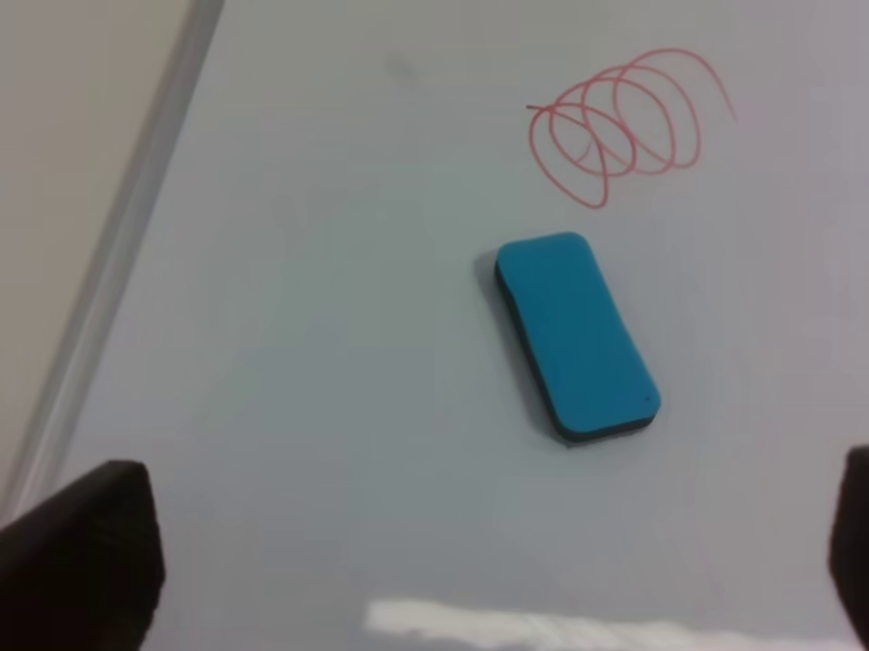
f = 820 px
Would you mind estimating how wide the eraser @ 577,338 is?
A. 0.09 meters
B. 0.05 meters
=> B
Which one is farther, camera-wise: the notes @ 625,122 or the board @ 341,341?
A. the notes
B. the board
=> A
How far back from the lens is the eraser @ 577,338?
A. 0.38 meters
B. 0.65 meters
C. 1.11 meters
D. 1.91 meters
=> A
